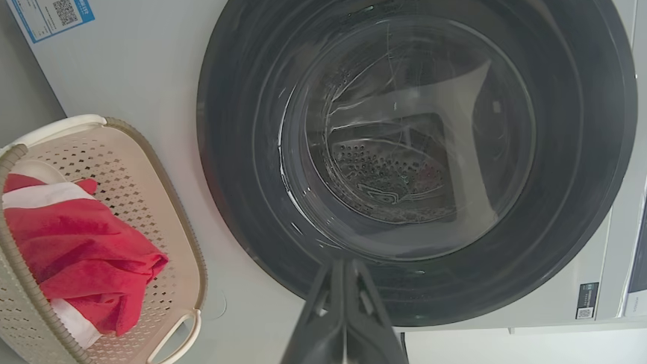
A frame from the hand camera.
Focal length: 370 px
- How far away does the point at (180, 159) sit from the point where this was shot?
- Approximately 451mm.
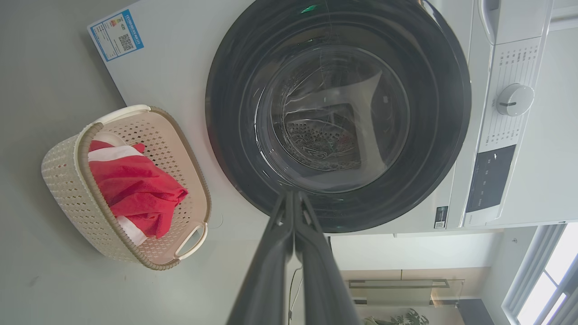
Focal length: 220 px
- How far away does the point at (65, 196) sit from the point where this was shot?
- Approximately 273mm.
